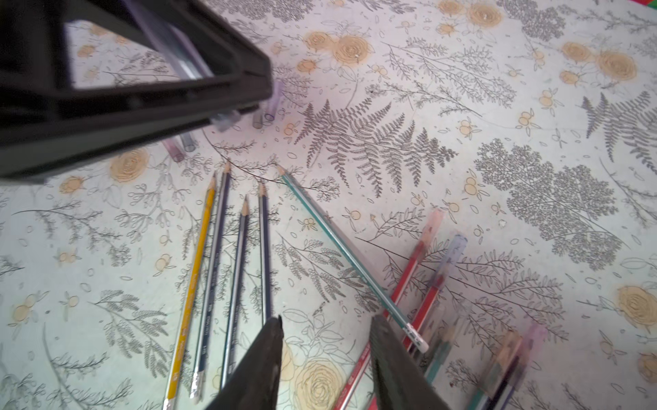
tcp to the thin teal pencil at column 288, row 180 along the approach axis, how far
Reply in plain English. Something like 141 millimeters.
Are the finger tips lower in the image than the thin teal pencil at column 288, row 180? Yes.
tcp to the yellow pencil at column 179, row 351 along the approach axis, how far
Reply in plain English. Something like 43 millimeters.
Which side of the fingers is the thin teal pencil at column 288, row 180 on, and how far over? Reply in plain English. Should be 36 millimeters left.
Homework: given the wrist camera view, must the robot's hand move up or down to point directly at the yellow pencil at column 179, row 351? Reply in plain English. Down.
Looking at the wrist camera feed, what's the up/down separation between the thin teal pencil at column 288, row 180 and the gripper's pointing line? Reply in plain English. Offset is 7 millimeters up.
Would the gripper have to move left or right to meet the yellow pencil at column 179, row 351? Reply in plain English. Confirmed: left.
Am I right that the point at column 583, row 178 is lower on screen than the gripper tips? No.
